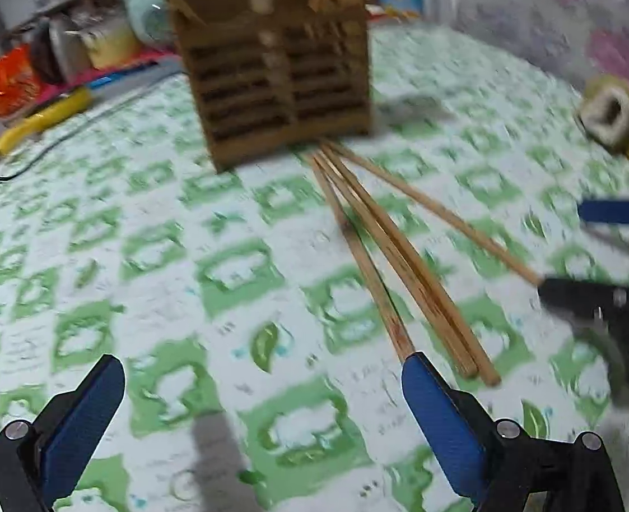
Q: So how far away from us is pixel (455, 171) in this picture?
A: 24.0 cm.
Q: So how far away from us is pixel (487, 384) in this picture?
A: 13.1 cm.
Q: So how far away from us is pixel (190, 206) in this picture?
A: 22.9 cm.
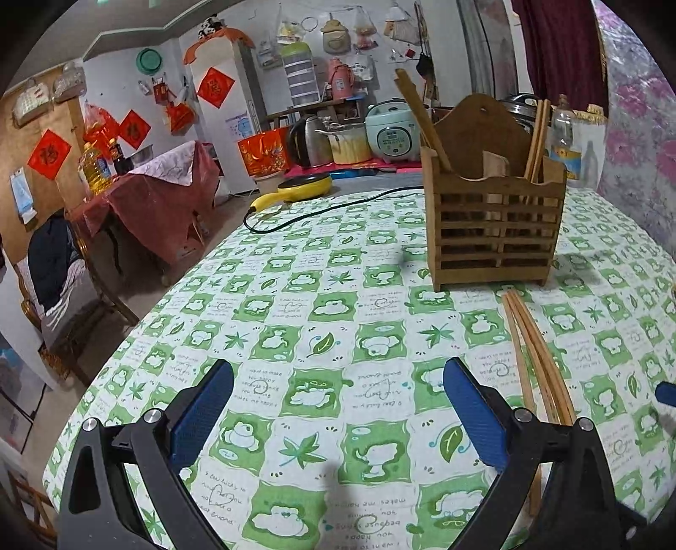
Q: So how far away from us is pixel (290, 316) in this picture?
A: 25.6 cm.
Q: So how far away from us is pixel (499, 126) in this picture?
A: 19.5 cm.
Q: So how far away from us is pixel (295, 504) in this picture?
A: 11.2 cm.
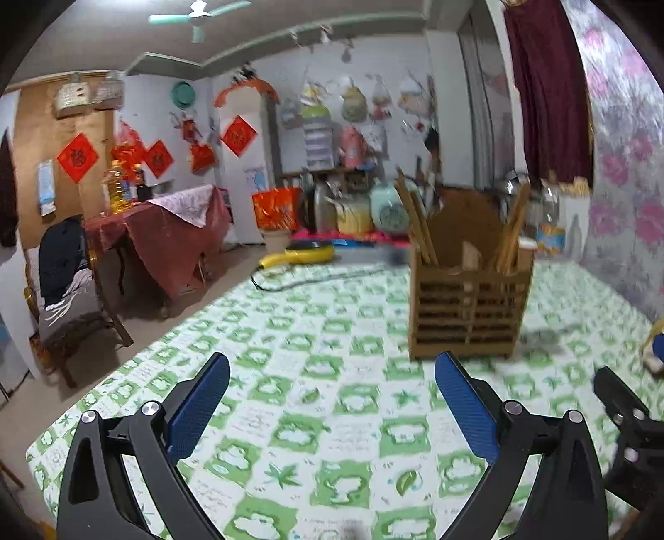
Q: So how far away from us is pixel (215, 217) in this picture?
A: 174.4 cm.
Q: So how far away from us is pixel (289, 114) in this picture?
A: 219.5 cm.
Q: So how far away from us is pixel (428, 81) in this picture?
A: 172.5 cm.
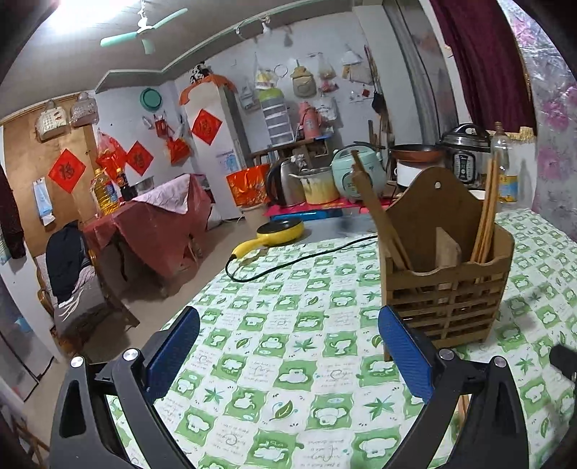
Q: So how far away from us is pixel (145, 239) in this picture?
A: 124.6 cm.
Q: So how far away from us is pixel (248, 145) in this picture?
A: 240.2 cm.
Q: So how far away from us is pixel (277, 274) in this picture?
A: 47.2 cm.
